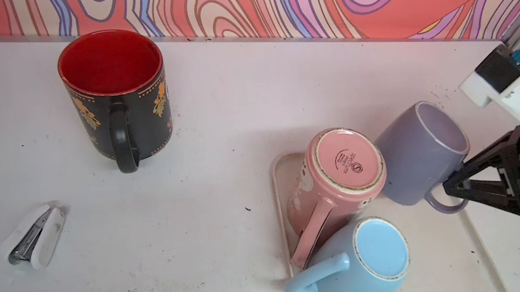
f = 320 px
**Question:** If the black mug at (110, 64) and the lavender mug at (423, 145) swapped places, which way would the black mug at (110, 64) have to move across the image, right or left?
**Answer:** right

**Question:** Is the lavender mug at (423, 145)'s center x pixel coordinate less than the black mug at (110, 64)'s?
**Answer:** no

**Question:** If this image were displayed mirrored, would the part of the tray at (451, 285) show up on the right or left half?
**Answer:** left

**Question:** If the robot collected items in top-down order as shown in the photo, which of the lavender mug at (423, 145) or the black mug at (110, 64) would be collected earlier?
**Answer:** the black mug

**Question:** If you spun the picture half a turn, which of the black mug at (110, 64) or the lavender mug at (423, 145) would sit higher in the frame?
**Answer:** the lavender mug

